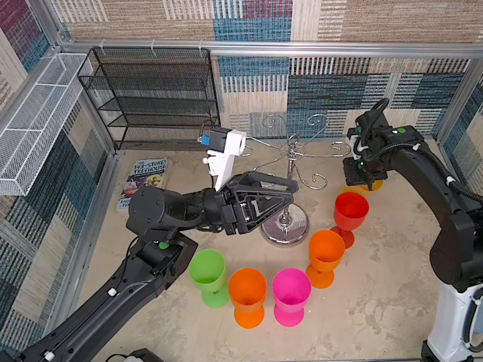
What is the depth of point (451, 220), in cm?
51.9
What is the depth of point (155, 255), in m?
0.513
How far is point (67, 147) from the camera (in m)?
1.001
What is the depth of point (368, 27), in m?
0.955
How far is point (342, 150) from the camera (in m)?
0.743
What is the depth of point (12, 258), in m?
0.779
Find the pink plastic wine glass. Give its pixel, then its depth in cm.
(290, 291), 79.7 cm
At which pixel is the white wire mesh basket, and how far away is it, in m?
(6, 169), 0.711 m
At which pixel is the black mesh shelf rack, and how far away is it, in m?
(166, 98), 1.124 m
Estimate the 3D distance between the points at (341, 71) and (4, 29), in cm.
88.1
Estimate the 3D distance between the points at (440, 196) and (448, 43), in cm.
64.9
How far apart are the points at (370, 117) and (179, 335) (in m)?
0.678
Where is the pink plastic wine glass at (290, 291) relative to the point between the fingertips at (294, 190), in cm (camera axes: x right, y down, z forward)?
1.9, 24.9, 30.0
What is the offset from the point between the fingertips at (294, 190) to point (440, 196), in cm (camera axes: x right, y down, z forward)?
24.8, 1.3, 6.9
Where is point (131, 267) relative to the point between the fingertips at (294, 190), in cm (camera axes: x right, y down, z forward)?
-23.6, 11.1, 0.0
